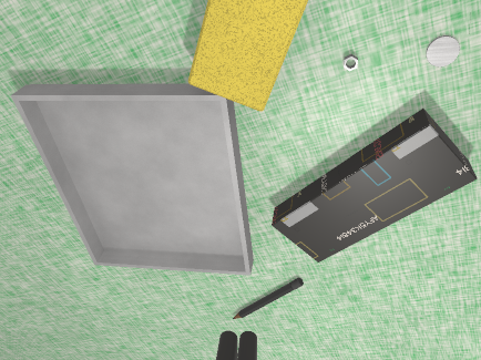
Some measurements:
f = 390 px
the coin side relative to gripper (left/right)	Right
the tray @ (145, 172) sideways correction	4.2 inches left
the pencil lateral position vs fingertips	0.5 inches right
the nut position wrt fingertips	2.7 inches right, then 3.4 inches up, then 7.2 inches forward
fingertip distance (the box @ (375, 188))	8.3 inches
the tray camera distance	14.6 inches
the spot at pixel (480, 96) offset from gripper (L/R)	6.4 inches right
